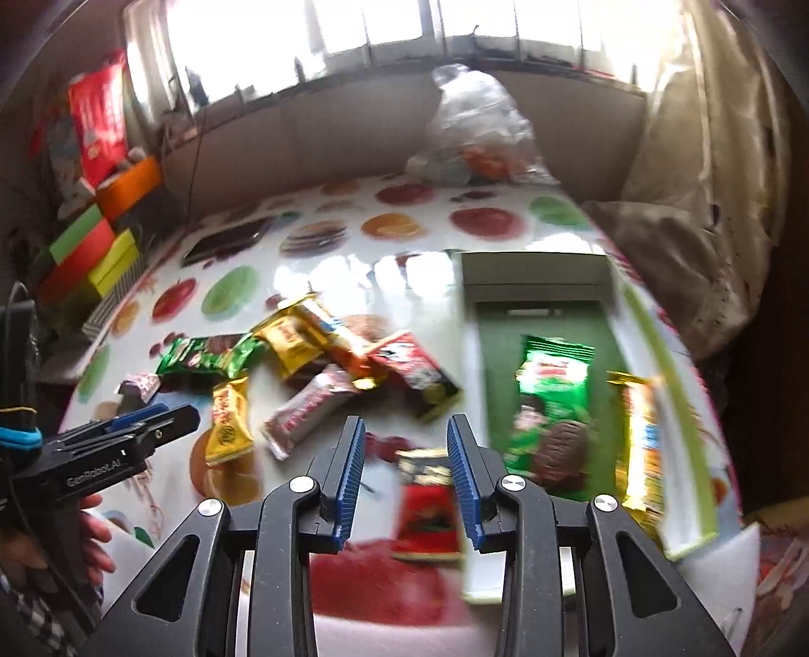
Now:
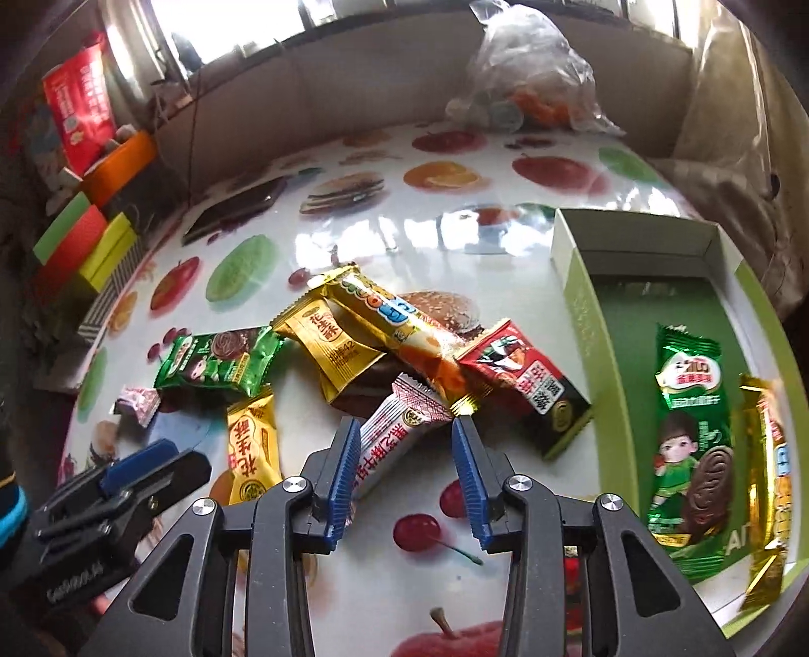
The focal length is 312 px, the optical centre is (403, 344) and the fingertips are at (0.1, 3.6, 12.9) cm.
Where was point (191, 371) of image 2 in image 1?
[188, 361]
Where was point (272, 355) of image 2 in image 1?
[249, 352]
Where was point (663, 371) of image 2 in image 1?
[523, 367]
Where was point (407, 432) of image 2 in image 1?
[328, 396]
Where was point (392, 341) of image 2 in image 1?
[327, 344]
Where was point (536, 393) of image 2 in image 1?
[411, 376]
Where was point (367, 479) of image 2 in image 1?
[302, 425]
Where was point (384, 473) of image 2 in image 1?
[317, 423]
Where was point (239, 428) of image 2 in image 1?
[221, 395]
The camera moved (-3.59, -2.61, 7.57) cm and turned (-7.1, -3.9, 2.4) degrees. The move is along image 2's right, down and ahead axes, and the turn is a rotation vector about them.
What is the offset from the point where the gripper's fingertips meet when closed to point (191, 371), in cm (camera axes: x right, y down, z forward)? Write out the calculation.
Same point in image 1: (188, 361)
Lens distortion: large, but it has little effect on this depth
With the camera's turn undone = (188, 361) rotated by (7.1, 3.9, -2.4) degrees = (218, 331)
Disparity in y = 331 - 371 = -40 px
Pixels from centre = 331 - 344 = -13 px
Depth = (focal length × move down - pixels from centre × move ahead) / disparity = (312 × (-2.61) - (-13) × 7.57) / (-40) = (-814.32 - (-98.41)) / (-40) = -715.91 / (-40) = 17.9 cm
Right of the camera ≈ -14.6 cm
Down from the camera ≈ 1.9 cm
From the fingertips = (right, down, depth) - fingertips = (-14.6, 1.9, 17.9) - (0.1, 3.6, 12.9) = (-14.7, -1.7, 5.0) cm
Would closing now pinch that exact spot? no
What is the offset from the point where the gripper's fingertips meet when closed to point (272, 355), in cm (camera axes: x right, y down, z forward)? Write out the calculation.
Same point in image 1: (249, 352)
Lens distortion: small
With the camera's turn undone = (249, 352) rotated by (7.1, 3.9, -2.4) degrees = (274, 319)
Disparity in y = 319 - 355 = -36 px
Pixels from centre = 319 - 344 = -25 px
Depth = (focal length × move down - pixels from centre × move ahead) / disparity = (312 × (-2.61) - (-25) × 7.57) / (-36) = (-814.32 - (-189.25)) / (-36) = -625.07 / (-36) = 17.4 cm
Right of the camera ≈ -7.8 cm
Down from the camera ≈ 0.7 cm
From the fingertips = (right, down, depth) - fingertips = (-7.8, 0.7, 17.4) - (0.1, 3.6, 12.9) = (-7.9, -2.9, 4.5) cm
Would closing now pinch that exact spot? no
